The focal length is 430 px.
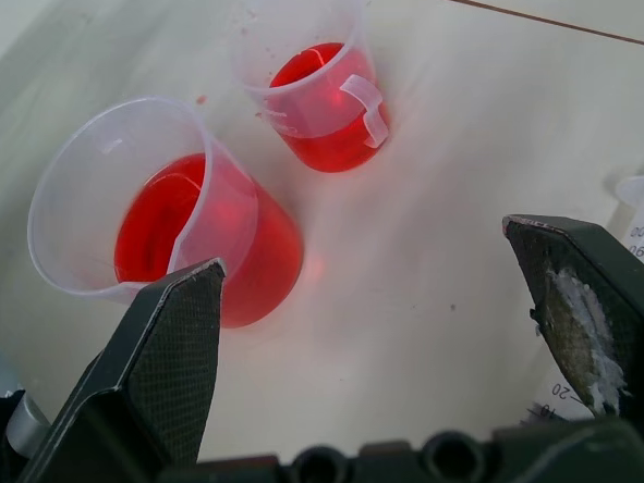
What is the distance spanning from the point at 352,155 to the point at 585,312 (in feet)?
0.613

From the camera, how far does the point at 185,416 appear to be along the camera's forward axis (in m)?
0.073

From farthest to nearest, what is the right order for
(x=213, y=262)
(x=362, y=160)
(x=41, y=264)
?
(x=362, y=160), (x=41, y=264), (x=213, y=262)

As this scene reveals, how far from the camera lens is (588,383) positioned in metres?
0.071

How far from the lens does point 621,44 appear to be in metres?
0.239

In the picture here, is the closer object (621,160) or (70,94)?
(621,160)

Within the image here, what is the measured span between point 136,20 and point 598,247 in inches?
16.56

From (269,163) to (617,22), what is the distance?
221mm

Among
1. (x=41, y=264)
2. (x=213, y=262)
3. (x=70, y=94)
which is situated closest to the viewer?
(x=213, y=262)

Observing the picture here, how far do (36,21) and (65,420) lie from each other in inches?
19.69

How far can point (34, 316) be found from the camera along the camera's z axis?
0.294 m

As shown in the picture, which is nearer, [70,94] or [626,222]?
[626,222]

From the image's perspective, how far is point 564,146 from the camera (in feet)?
0.739

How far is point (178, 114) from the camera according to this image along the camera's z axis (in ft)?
0.634

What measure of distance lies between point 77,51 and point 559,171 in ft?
1.320

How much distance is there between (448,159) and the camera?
0.791 feet

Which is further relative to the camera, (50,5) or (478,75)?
(50,5)

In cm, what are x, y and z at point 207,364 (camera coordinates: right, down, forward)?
(-2.3, 2.5, 8.6)

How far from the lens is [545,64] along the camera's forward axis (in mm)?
247

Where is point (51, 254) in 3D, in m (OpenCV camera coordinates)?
(-0.111, 0.005, 0.176)

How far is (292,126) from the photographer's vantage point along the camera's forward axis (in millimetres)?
221

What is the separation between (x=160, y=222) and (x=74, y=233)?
1.67 inches

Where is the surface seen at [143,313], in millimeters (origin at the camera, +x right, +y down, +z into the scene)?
(-30, 12, 72)
